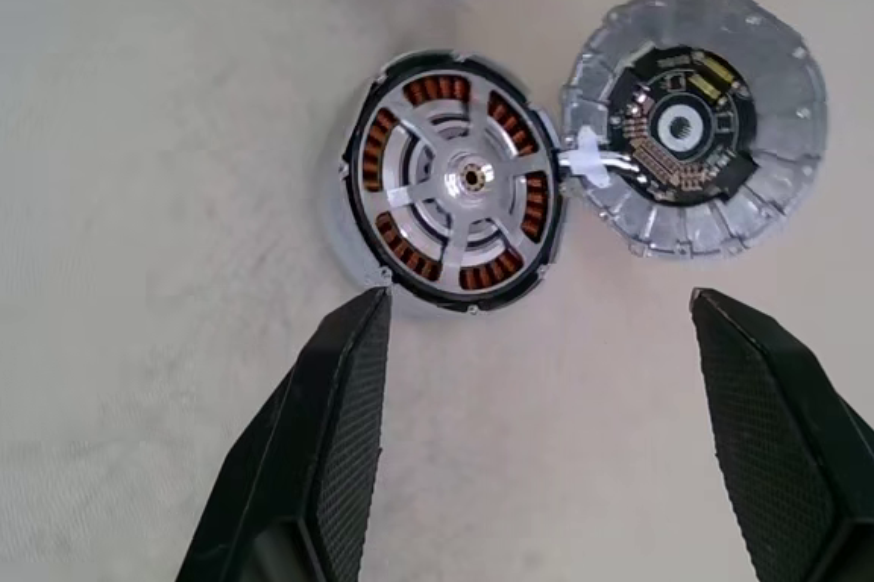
> Does a 3 cm opening suffice to grasp the shiny spoked wheel @ x=457, y=203 across its width?
no
> What's the z-distance of the shiny spoked wheel @ x=457, y=203 from the camera?
Roughly 20.4 cm.
